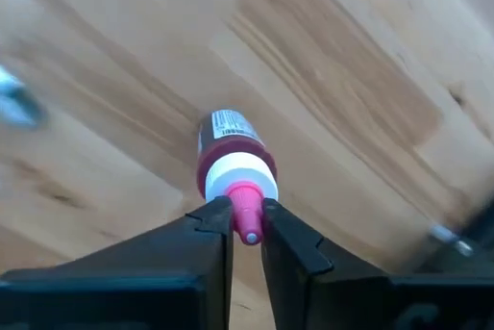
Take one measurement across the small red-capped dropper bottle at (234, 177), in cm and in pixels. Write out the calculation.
Actual span: about 3.1 cm
Edge pixels: (204, 197), (270, 155)
Apparent span = sqrt((270 - 204)^2 + (197 - 155)^2) = 78 px
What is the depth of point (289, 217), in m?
0.088
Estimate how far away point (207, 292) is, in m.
0.041
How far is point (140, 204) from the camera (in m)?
0.218
